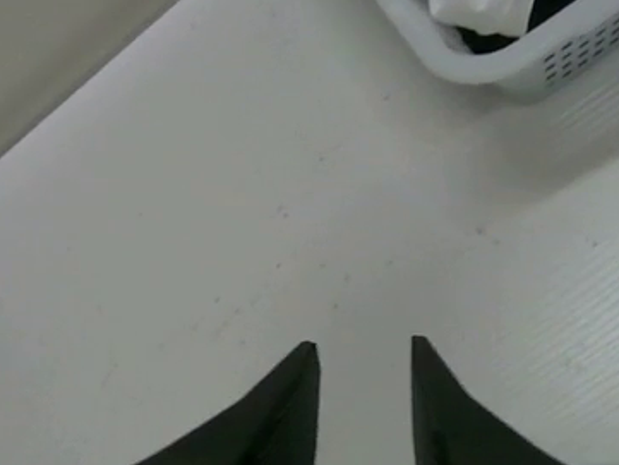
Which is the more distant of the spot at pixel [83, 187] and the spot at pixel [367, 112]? The spot at pixel [83, 187] is further.
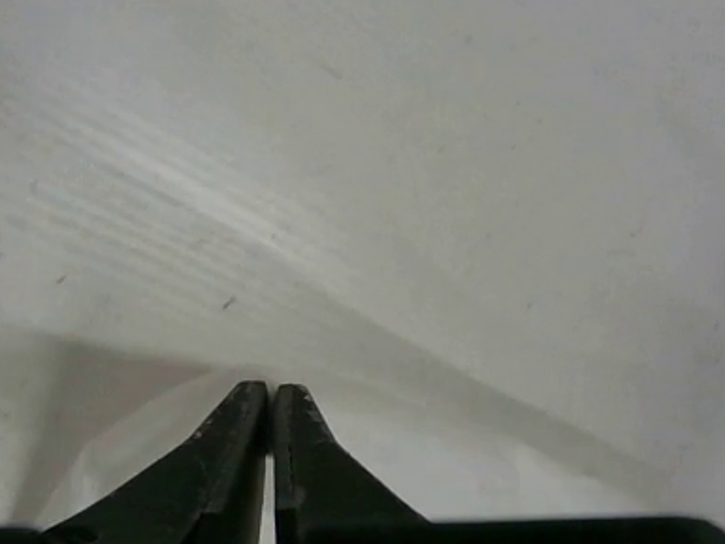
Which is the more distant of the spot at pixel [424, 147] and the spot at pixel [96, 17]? The spot at pixel [424, 147] is further.
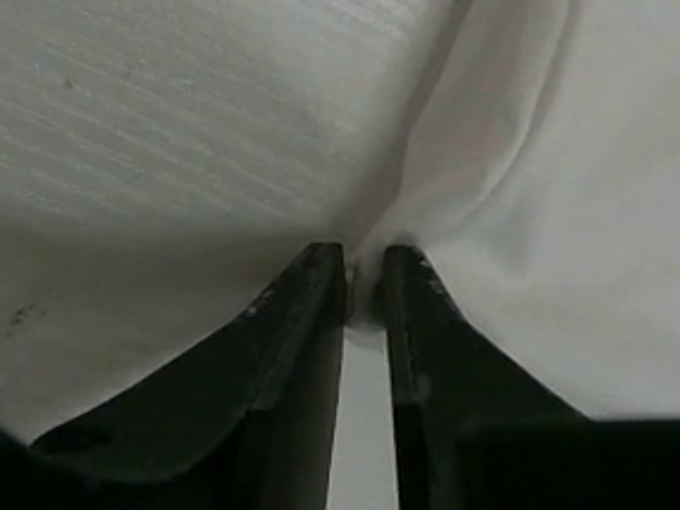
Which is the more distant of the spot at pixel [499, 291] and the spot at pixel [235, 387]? The spot at pixel [499, 291] is further.
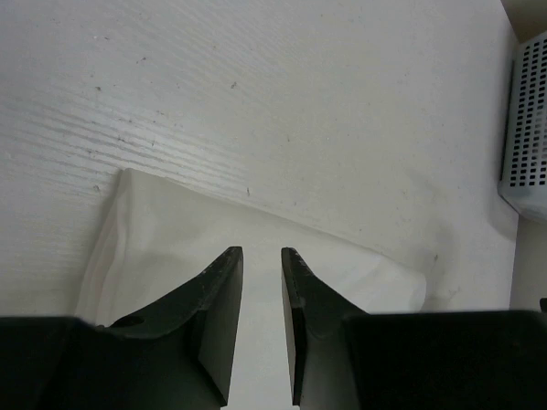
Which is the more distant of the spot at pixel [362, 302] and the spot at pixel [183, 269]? The spot at pixel [362, 302] is further.
